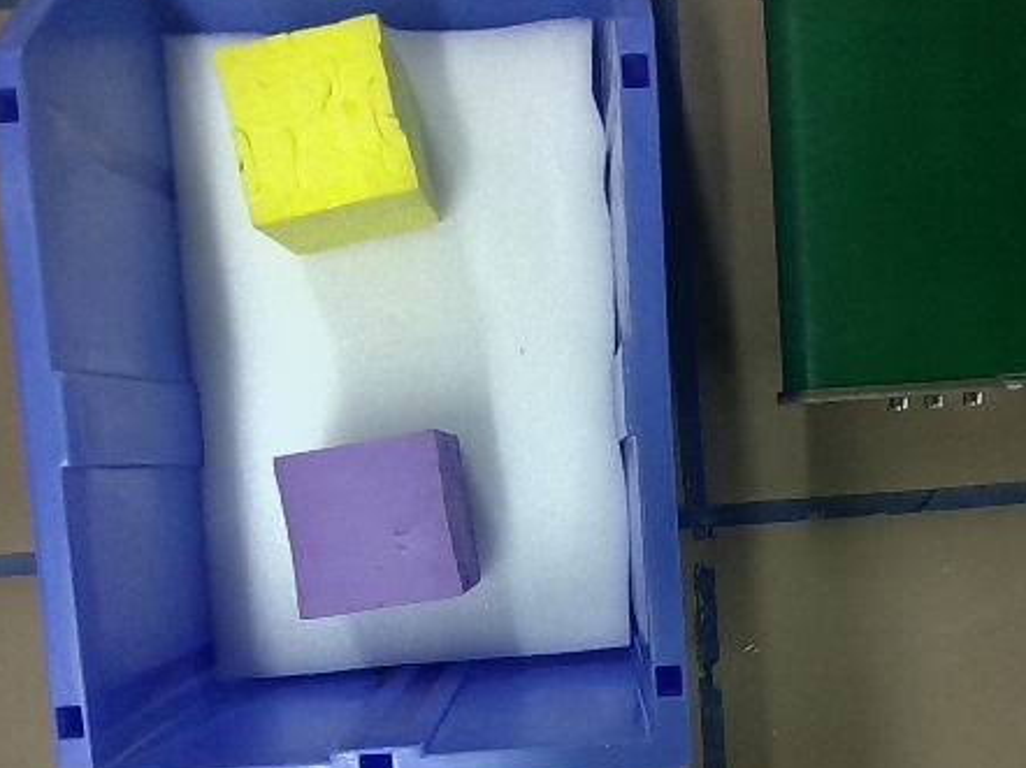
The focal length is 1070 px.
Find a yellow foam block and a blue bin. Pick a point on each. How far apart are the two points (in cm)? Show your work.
Yellow foam block: at (328, 147), depth ≈ 36.5 cm
Blue bin: at (152, 732), depth ≈ 37.4 cm
Difference across the image ≈ 21.1 cm
Depth difference = 37.4 - 36.5 = 0.9 cm
Distance = √(difference across the image² + depth difference²) = √(21.1² + 0.9²) = 21.1 cm
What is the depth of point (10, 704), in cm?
47.3
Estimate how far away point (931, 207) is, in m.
0.39
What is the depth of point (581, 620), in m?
0.44
